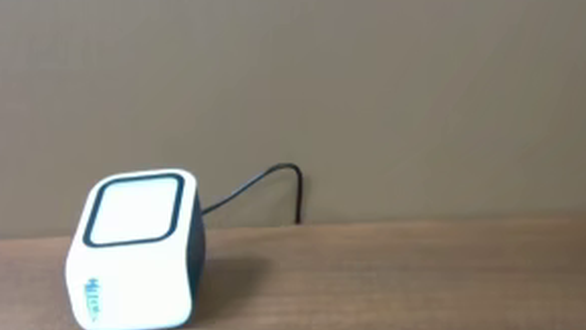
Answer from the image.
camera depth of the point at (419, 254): 0.55 meters
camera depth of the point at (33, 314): 0.55 meters
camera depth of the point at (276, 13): 0.58 meters
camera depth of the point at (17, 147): 0.68 meters
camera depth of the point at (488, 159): 0.59 meters
